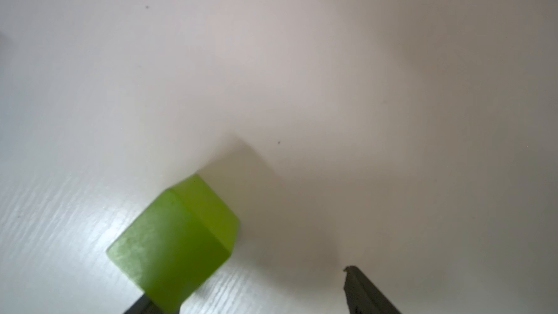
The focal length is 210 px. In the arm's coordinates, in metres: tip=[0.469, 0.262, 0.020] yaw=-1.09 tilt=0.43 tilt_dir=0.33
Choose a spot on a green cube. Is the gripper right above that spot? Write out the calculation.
Green cube: at (175, 243)
Going straight down, the gripper lands at: (257, 270)
Offset right in the image ≈ -0.029 m
Offset up in the image ≈ 0.026 m
Image right, in the arm's axes = (cos(yaw), sin(yaw)) = (cos(-1.09), sin(-1.09)) = (0.462, -0.887)
Image up, in the arm's axes = (-sin(yaw), cos(yaw)) = (0.887, 0.462)
Move = offset right × image right + offset up × image up = -0.029 × (0.462, -0.887) + 0.026 × (0.887, 0.462) = (0.010, 0.038) m
Target = tip + move = (0.469, 0.262) + (0.010, 0.038) = (0.479, 0.300) m
Distance to move = √(0.010² + 0.038²) = 0.039 m
Lined up (within 0.02 m)? 0.039 ≥ 0.02, so no
